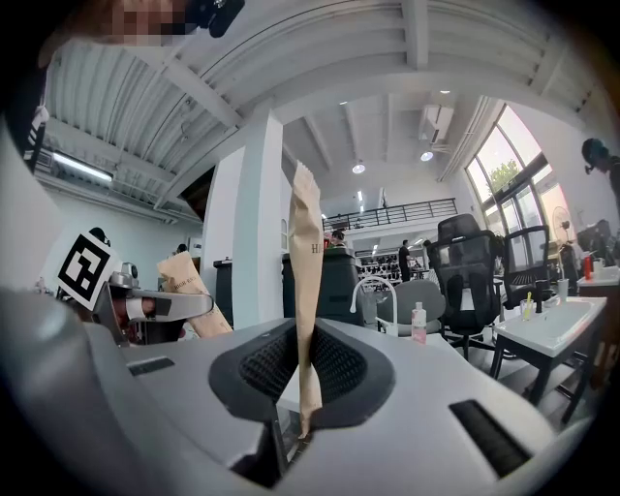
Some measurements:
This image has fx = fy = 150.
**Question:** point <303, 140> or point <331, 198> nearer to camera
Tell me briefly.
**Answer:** Looks like point <303, 140>.

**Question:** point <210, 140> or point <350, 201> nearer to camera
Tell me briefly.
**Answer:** Looks like point <210, 140>.

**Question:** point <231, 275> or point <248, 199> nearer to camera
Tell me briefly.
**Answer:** Looks like point <248, 199>.

